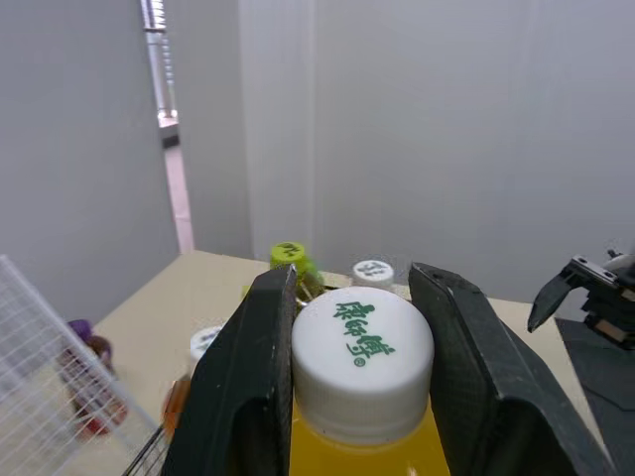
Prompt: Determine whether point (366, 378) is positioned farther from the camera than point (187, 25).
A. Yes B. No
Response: B.

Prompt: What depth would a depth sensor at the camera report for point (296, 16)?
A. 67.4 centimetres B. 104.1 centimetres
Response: B.

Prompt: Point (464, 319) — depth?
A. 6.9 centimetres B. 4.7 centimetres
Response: A.

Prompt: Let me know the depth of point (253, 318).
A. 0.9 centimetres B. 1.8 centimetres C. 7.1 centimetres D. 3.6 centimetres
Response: C.

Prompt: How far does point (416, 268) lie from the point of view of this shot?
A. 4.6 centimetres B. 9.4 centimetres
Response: B.

